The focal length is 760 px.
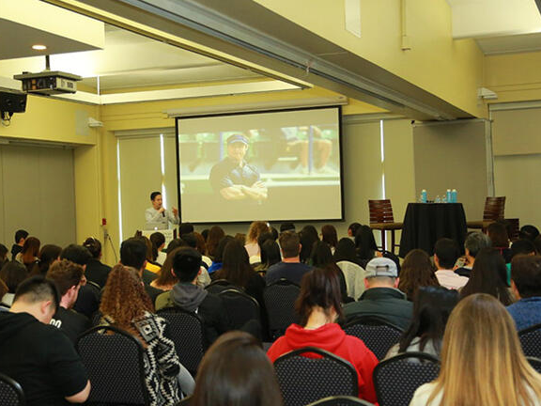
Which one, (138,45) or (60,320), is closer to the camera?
(60,320)

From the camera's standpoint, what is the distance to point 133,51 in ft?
34.5

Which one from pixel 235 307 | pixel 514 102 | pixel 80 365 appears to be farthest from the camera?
pixel 514 102

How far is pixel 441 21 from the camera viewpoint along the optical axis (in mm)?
9486

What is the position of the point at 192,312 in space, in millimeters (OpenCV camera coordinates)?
(-443, 618, 4249)

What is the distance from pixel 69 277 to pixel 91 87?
416 inches

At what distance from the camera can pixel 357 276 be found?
6393mm

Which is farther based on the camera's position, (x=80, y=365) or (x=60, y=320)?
(x=60, y=320)

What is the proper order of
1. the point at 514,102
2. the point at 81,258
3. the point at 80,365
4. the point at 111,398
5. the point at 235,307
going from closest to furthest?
1. the point at 80,365
2. the point at 111,398
3. the point at 235,307
4. the point at 81,258
5. the point at 514,102

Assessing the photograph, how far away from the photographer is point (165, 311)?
4324 millimetres

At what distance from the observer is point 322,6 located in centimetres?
605

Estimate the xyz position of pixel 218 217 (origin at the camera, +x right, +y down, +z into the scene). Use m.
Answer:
(-0.96, 0.27, 13.92)

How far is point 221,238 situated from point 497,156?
6.47 meters

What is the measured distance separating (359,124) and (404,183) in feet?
4.23

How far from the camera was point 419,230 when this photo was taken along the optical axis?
34.3 ft

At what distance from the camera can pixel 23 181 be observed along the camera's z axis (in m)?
13.0

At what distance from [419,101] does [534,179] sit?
12.1 ft

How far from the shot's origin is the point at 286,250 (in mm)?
6103

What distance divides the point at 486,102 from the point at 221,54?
19.0 ft

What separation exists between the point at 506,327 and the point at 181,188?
12.4 meters

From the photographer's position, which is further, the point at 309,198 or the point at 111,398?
the point at 309,198

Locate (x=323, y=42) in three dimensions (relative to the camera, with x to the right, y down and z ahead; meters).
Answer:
(0.43, -1.31, 6.22)

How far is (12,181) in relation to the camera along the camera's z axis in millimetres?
12782
